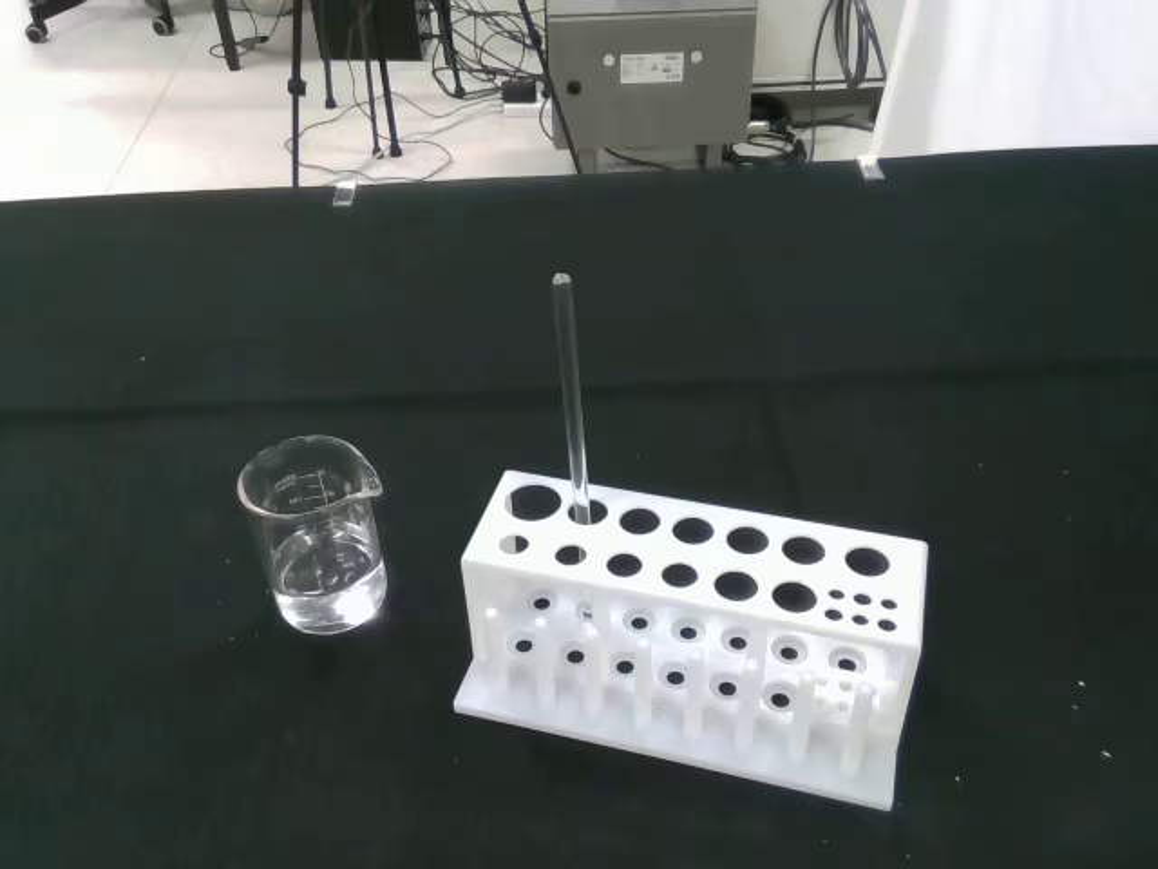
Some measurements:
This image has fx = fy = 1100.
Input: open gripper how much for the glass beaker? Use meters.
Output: It's about 0.061 meters across.
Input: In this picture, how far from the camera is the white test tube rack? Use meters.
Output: The depth is 0.551 meters.
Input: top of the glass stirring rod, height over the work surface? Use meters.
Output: Its top is 0.243 meters up.
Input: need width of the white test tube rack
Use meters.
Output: 0.132 meters, roughly.
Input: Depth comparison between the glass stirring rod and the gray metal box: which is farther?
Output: That's the gray metal box.
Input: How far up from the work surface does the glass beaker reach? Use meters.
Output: Its top is 0.099 meters up.
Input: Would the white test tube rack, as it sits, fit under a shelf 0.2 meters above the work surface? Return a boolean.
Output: true
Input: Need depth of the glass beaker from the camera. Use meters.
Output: Close to 0.650 meters.
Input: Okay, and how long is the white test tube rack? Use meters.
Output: That's around 0.227 meters.
